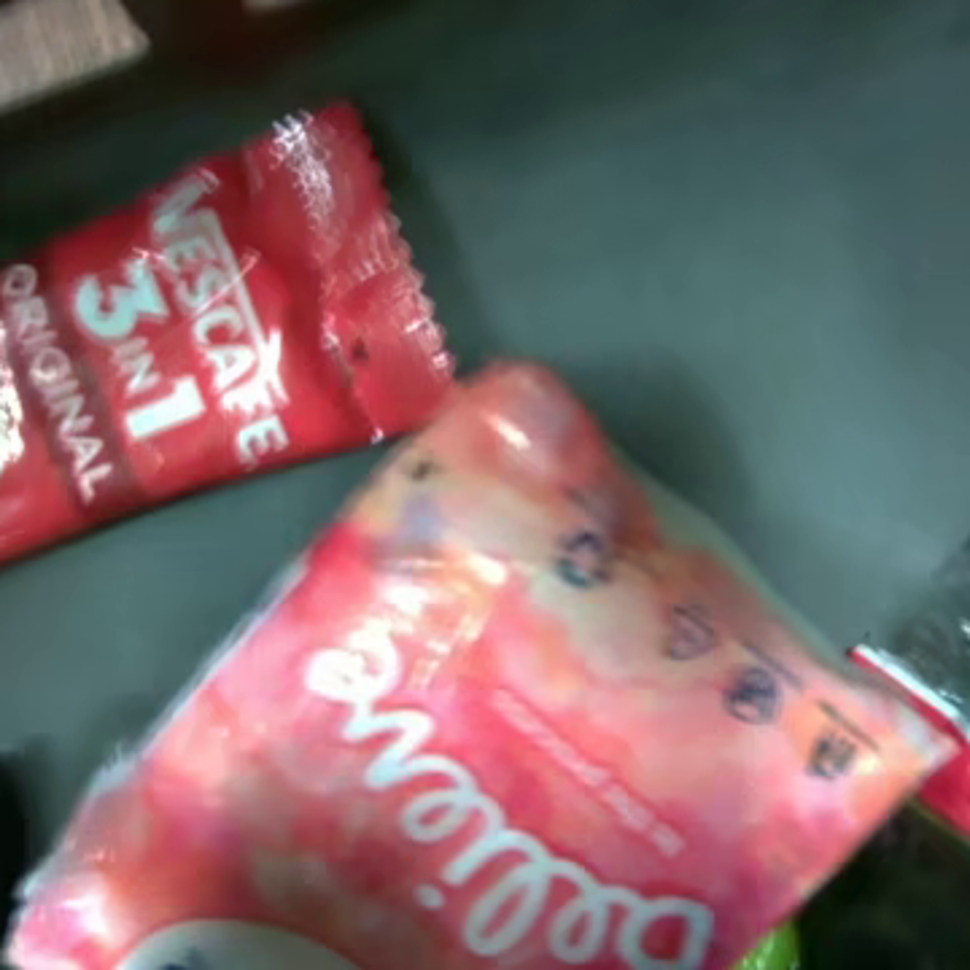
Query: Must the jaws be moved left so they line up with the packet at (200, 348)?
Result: Yes
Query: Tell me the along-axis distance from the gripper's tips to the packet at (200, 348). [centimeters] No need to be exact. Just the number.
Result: 2
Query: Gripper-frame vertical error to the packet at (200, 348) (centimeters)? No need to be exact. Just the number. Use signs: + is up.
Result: +4
